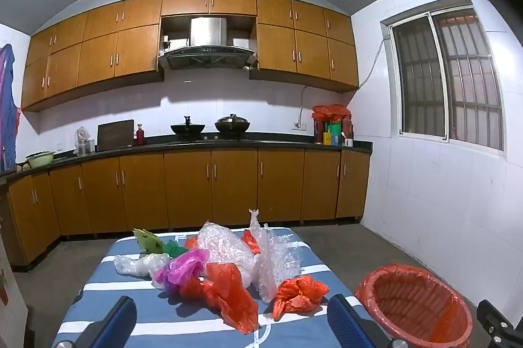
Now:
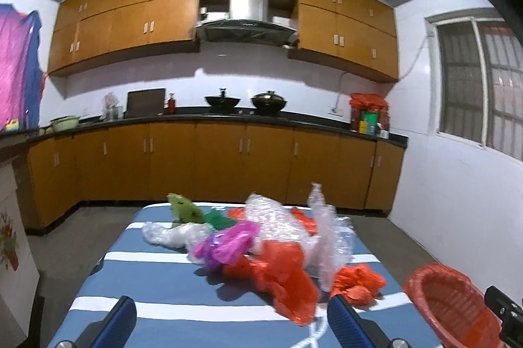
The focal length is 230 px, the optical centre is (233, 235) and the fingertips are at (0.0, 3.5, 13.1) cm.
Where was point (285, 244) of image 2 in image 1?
[223, 266]
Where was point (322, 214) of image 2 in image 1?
[258, 236]
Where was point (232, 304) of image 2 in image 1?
[189, 319]
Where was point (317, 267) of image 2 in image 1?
[258, 283]
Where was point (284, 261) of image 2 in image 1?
[224, 280]
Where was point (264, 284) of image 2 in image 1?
[213, 301]
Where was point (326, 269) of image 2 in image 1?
[264, 283]
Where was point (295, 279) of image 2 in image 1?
[235, 294]
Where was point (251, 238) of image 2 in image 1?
[199, 263]
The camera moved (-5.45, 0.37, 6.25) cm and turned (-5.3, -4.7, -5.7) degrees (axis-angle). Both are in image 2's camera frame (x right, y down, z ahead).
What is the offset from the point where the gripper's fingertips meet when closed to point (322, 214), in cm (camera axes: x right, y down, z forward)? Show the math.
Match in image 1: (258, 236)
Lens distortion: too large to triangulate
Depth ~ 31.1 cm
Right of the camera ~ 12.8 cm
Down from the camera ~ -2.9 cm
From the fingertips = (right, down, depth) - fingertips = (12.8, -2.9, 31.1) - (0.0, 3.5, 13.1) = (12.8, -6.4, 18.0) cm
Is that point where the fingertips would close? no
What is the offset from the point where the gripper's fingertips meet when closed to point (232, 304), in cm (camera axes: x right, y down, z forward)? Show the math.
Match in image 1: (189, 319)
Lens distortion: too large to triangulate
Depth ~ 30.9 cm
Right of the camera ~ -0.1 cm
Down from the camera ~ 9.6 cm
From the fingertips = (right, down, depth) - fingertips = (-0.1, 9.6, 30.9) - (0.0, 3.5, 13.1) = (-0.1, 6.1, 17.8) cm
Is that point where the fingertips would close? no
